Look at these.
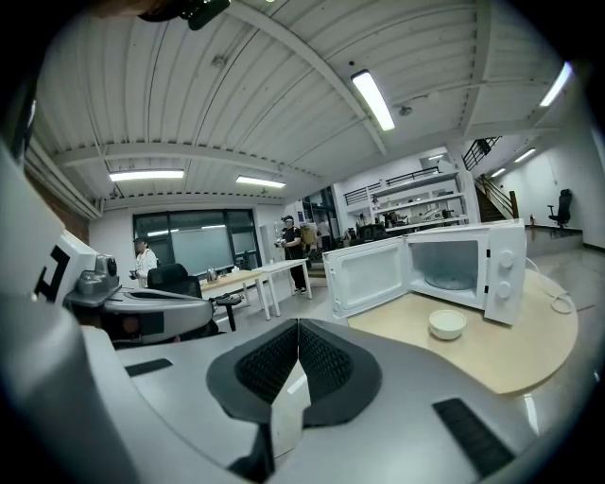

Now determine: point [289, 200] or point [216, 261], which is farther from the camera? point [289, 200]
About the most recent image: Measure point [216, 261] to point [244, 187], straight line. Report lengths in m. 2.14 metres
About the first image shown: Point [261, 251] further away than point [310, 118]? yep
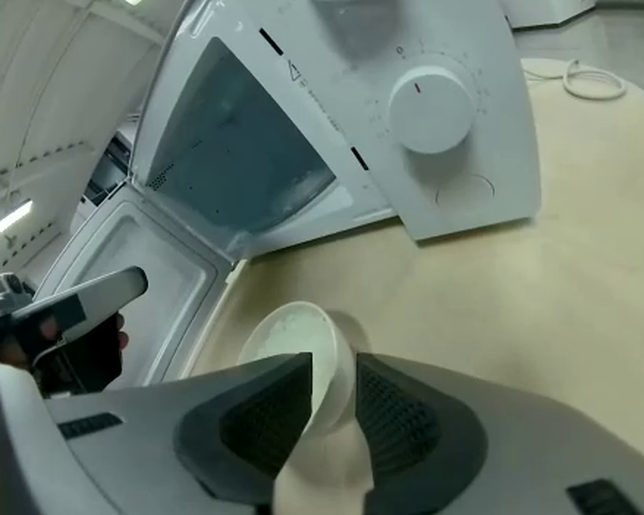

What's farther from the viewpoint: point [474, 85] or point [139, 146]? point [139, 146]
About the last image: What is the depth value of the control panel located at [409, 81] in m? 0.07 metres
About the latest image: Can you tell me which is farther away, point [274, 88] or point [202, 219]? point [202, 219]
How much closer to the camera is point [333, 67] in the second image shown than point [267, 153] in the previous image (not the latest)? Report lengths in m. 2.33 metres
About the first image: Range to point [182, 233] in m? 3.06 metres
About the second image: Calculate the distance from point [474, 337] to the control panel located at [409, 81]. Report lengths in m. 0.14 metres
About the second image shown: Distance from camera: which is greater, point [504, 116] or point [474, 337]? point [474, 337]
